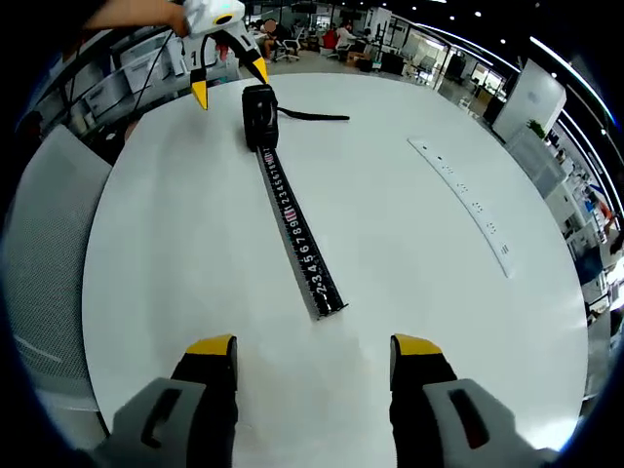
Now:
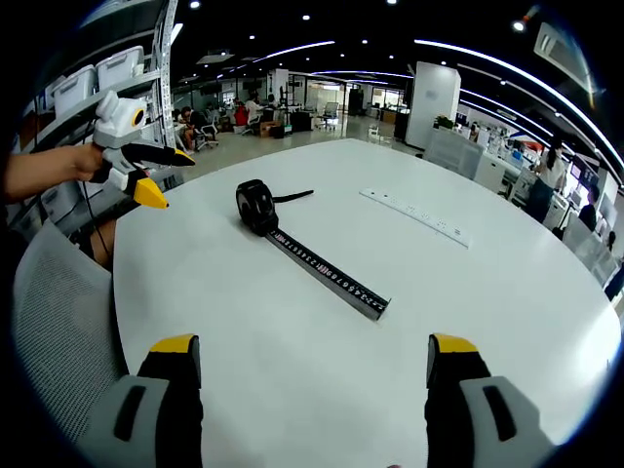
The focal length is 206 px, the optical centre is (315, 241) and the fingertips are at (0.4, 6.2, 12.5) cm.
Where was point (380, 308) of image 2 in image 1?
[330, 309]
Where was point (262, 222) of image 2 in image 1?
[261, 135]
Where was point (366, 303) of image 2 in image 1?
[313, 292]
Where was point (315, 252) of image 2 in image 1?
[292, 189]
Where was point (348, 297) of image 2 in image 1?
[297, 271]
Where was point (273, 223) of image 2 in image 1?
[271, 139]
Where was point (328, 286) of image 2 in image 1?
[284, 240]
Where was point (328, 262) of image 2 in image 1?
[299, 209]
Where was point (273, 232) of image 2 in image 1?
[266, 150]
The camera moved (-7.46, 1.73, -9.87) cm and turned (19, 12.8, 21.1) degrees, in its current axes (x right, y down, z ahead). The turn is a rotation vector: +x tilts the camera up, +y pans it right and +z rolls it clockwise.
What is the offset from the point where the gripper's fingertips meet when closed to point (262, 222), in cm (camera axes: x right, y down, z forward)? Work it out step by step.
Match in image 1: (261, 135)
Lens distortion: too large to triangulate
Depth by eye ≈ 34.0 cm
Right of the camera ≈ -9.0 cm
Down from the camera ≈ -3.1 cm
From the fingertips = (right, down, depth) - fingertips = (-9.0, -3.1, 34.0) - (0.4, 6.2, 12.5) = (-9.4, -9.3, 21.5) cm
Between the fingers? no
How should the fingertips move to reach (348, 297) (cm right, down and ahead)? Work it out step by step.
Match in image 1: (297, 271)
Lens distortion: small
With the camera's turn undone = (297, 271) rotated by (-19, -12.8, -21.1) degrees = (273, 364)
Shift in x = 273 - 348 = -75 px
Pixels from centre = 273 - 315 = -42 px
Depth = (focal length · move right - pixels from centre · move ahead) / shift = (206 · (-7.46) - (-42) · (-9.87)) / (-75) = (-1536.76 - 414.54) / (-75) = -1951.3 / (-75) = 26.0 cm
Right of the camera ≈ 4.3 cm
Down from the camera ≈ 7.4 cm
From the fingertips = (right, down, depth) - fingertips = (4.3, 7.4, 26.0) - (0.4, 6.2, 12.5) = (3.9, 1.2, 13.5) cm
Between the fingers? no
